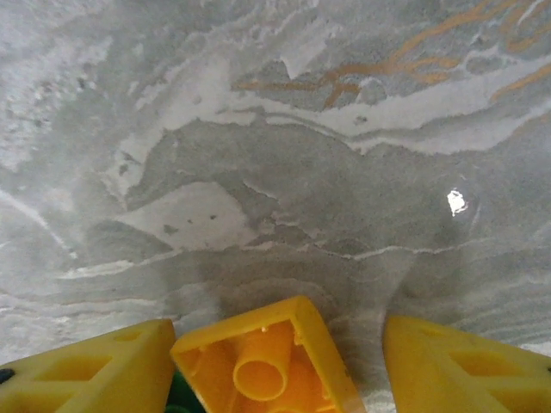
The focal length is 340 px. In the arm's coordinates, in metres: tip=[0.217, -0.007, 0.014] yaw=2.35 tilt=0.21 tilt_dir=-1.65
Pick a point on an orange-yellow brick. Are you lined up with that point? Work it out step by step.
Orange-yellow brick: at (267, 361)
Spot straight below the gripper: (280, 334)
Gap right in the picture ~ -0.001 m
Gap up in the picture ~ 0.004 m
Picture right, in the arm's axes = (cos(yaw), sin(yaw)) = (cos(2.35), sin(2.35)) = (-0.703, 0.711)
Picture up, in the arm's axes = (-sin(yaw), cos(yaw)) = (-0.711, -0.703)
Move = gap right * picture right + gap up * picture up = -0.001 * (-0.703, 0.711) + 0.004 * (-0.711, -0.703) = (-0.002, -0.004) m
New position = tip + move = (0.217, -0.007) + (-0.002, -0.004) = (0.215, -0.011) m
Length of the move = sqrt((-0.002)**2 + (-0.004)**2) = 0.004 m
Lined up (within 0.02 m)? 0.004 < 0.02, so yes
